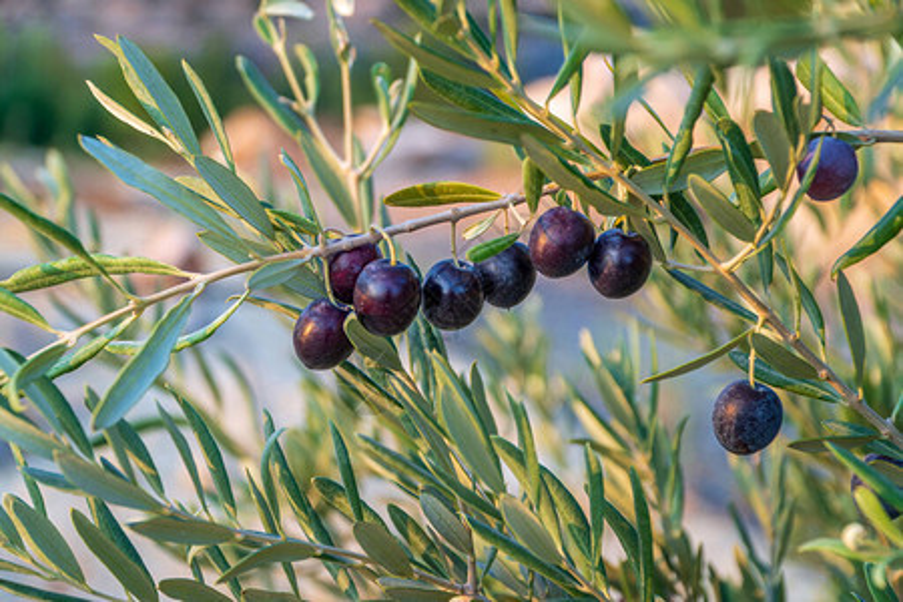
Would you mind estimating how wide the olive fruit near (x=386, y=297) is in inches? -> 0.6 inches
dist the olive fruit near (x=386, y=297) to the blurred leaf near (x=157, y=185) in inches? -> 2.4 inches
